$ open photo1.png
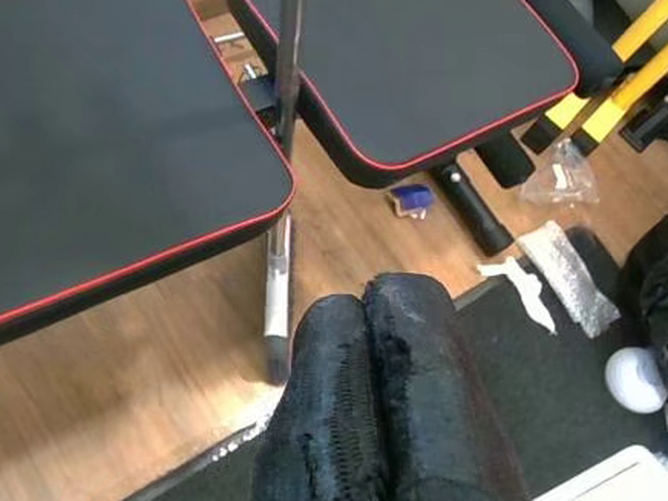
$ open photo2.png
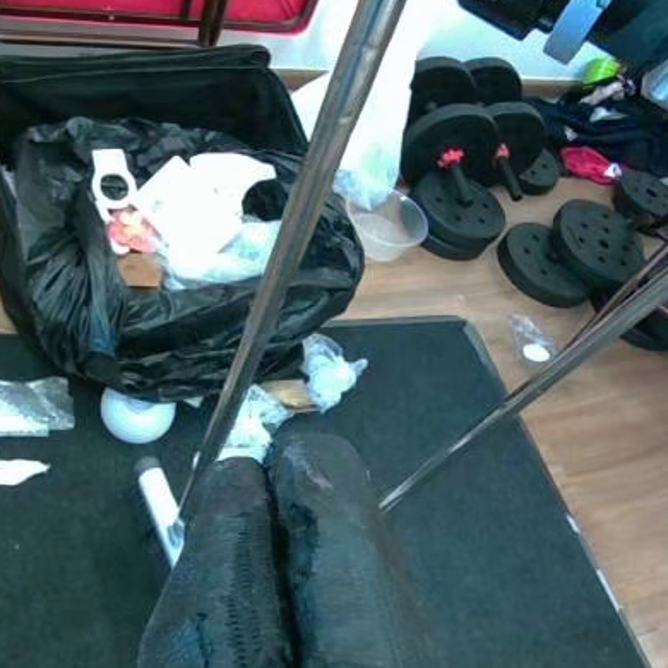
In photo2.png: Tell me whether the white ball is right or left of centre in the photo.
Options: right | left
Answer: left
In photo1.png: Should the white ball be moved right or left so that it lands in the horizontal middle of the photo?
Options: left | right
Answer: left
